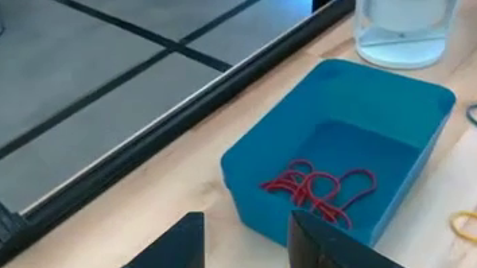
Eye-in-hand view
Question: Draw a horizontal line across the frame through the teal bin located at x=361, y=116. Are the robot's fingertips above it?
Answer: No.

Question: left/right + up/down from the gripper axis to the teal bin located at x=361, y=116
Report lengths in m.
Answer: Move 0.14 m to the right and 0.06 m down.

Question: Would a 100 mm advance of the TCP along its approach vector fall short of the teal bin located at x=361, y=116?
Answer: Yes

